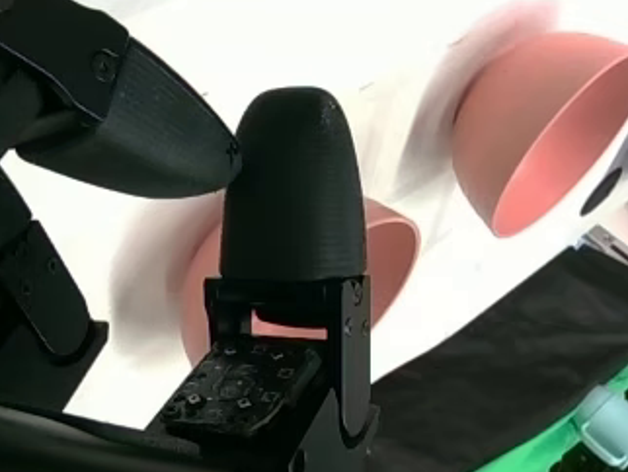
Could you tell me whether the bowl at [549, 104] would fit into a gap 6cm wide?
Nope.

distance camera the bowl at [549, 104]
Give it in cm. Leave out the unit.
35.9

